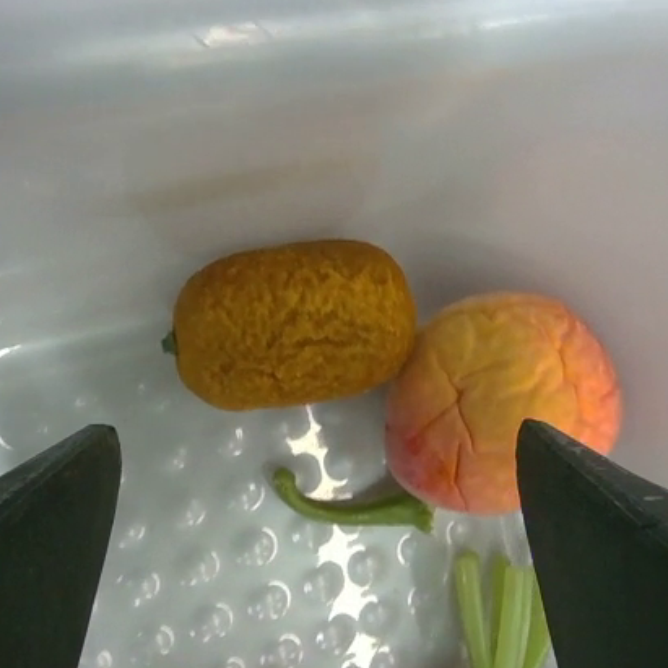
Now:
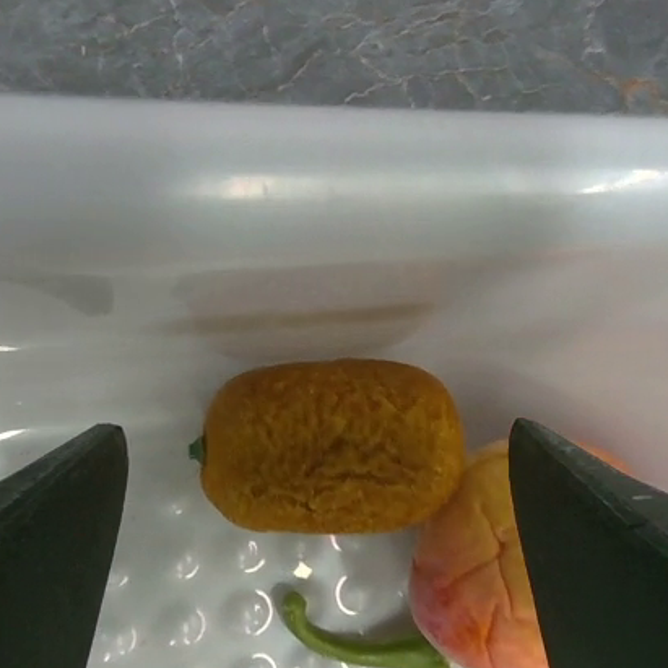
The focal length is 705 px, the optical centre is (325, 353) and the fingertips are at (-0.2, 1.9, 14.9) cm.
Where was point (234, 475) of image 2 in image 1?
[204, 357]
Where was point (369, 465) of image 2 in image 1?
[325, 331]
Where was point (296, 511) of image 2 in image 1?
[265, 382]
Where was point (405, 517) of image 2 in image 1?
[367, 377]
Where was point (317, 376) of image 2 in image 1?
[266, 257]
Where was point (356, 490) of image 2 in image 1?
[316, 355]
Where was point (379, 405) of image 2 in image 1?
[327, 276]
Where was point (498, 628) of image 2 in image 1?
[462, 464]
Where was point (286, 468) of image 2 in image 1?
[249, 343]
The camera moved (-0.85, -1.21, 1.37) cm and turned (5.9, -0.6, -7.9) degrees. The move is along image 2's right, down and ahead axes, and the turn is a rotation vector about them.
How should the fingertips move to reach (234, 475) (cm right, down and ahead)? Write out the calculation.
Match in image 1: (204, 357)
Lens distortion: small
Without the rotation = (204, 357) rotated by (-5.9, 0.6, 7.9) degrees = (207, 413)
Parallax in y = 413 − 475 = -62 px
Pixels from centre = 413 − 353 = 60 px
Depth = (focal length × move down − pixels from centre × move ahead) / parallax = (705 × (-1.21) − 60 × 1.37) / (-62) = (-853.05 − 82.2) / (-62) = -935.25 / (-62) = 15.1 cm
Right of the camera = (x − centre x) × depth / focal length = (234 − 325) × 15.1 / 705 = -1.9 cm
Down from the camera = (y − centre y) × depth / focal length = (475 − 353) × 15.1 / 705 = 2.6 cm
From the fingertips = (right, down, depth) − fingertips = (-1.9, 2.6, 15.1) − (-0.2, 1.9, 14.9) = (-1.7, 0.7, 0.2) cm
Would closing now pinch that exact spot? yes
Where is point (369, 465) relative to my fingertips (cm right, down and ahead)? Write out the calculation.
Match in image 1: (325, 331)
Lens distortion: small
Without the rotation = (325, 331) rotated by (-5.9, 0.6, 7.9) degrees = (330, 404)
Parallax in y = 404 − 465 = -61 px
Pixels from centre = 404 − 353 = 51 px
Depth = (focal length × move down − pixels from centre × move ahead) / parallax = (705 × (-1.21) − 51 × 1.37) / (-61) = (-853.05 − 69.87) / (-61) = -922.92 / (-61) = 15.1 cm
Right of the camera = (x − centre x) × depth / focal length = (369 − 325) × 15.1 / 705 = 0.9 cm
Down from the camera = (y − centre y) × depth / focal length = (465 − 353) × 15.1 / 705 = 2.4 cm
From the fingertips = (right, down, depth) − fingertips = (0.9, 2.4, 15.1) − (-0.2, 1.9, 14.9) = (1.1, 0.5, 0.2) cm
Would closing now pinch that exact spot? yes
